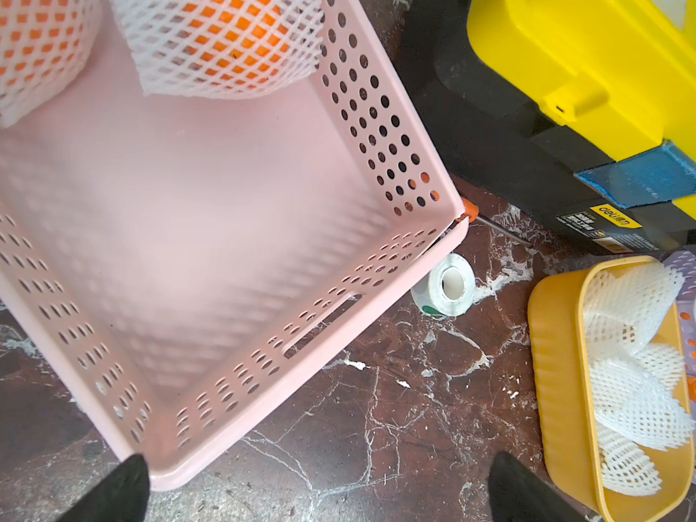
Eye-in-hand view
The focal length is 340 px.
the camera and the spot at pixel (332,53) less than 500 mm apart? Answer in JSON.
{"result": true}
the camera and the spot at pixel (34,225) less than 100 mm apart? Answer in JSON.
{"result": false}
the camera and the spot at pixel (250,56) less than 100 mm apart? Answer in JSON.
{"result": false}
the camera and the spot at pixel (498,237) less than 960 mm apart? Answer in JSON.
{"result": true}
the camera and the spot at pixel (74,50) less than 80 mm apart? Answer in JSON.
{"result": false}
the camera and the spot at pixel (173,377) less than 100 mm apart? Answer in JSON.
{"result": false}
